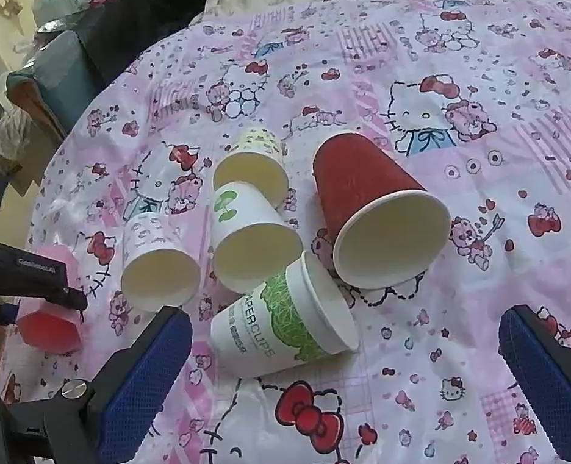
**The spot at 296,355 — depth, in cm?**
The estimated depth of the spot at 296,355 from the camera is 22.7 centimeters.

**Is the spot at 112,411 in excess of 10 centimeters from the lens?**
no

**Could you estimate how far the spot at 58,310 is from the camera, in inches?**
The spot at 58,310 sits 11.3 inches from the camera.

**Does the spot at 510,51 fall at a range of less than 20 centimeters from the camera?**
no

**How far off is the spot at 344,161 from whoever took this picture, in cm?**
In this image, the depth of the spot at 344,161 is roughly 28.6 centimeters.

